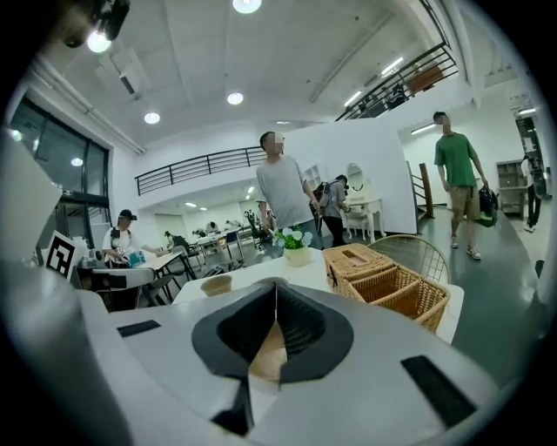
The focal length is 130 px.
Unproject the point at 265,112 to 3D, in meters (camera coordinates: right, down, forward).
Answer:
(-0.534, -4.274, 4.347)

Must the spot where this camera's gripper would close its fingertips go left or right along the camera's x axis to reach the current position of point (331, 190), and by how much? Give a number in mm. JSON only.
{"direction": "right", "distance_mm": 754}

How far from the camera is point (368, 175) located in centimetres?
212.1

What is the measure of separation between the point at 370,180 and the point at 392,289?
2.58m

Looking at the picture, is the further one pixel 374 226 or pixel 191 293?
pixel 374 226

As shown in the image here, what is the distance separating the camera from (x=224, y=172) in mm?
4323

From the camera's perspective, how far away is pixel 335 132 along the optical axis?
8.097 ft

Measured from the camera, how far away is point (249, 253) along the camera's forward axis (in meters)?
3.42

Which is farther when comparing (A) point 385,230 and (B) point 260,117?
(B) point 260,117

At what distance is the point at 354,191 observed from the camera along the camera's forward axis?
2.47 m

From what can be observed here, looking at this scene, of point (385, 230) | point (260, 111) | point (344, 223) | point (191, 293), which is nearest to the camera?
point (191, 293)

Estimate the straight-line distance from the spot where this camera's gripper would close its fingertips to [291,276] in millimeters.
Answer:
384

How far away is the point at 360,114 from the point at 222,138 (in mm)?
4781

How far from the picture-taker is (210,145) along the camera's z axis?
4142mm

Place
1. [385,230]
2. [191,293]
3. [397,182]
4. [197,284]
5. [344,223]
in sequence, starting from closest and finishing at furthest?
[191,293], [197,284], [397,182], [385,230], [344,223]

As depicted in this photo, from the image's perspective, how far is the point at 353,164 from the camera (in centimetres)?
232.9

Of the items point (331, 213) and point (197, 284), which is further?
point (331, 213)

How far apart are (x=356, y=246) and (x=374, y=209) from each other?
2196mm

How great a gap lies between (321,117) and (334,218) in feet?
18.20

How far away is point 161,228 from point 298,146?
5.82 m

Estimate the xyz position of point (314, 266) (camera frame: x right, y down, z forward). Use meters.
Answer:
(0.139, 0.183, 0.492)

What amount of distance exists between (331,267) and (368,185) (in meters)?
2.58

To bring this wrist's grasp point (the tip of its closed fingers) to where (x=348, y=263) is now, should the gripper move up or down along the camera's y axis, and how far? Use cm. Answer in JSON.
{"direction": "down", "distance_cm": 4.2}

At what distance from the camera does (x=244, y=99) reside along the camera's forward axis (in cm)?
370.2

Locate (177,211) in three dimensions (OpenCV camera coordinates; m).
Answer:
(-4.000, -0.363, 4.384)

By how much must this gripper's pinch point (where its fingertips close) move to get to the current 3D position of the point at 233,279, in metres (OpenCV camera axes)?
(-0.187, 0.196, 0.408)

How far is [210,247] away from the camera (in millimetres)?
3195
